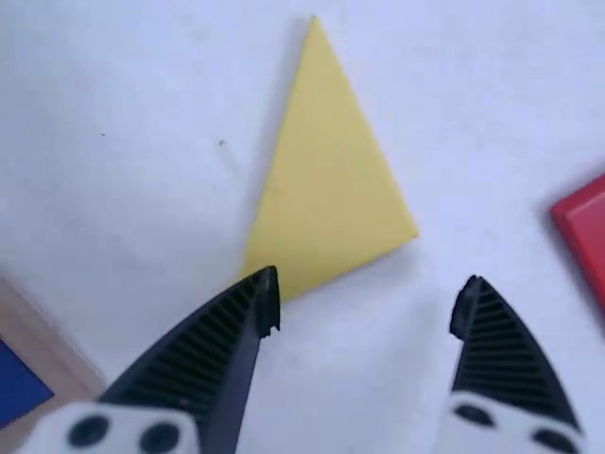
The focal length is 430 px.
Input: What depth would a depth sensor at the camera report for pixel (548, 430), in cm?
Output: approximately 7.3 cm
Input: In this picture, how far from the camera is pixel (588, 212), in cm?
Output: approximately 13.2 cm
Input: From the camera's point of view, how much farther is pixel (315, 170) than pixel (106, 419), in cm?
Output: approximately 5.8 cm
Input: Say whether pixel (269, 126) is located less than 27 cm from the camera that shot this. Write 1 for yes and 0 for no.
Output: 1
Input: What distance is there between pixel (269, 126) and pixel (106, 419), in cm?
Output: approximately 8.7 cm
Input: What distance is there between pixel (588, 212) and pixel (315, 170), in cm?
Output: approximately 8.5 cm
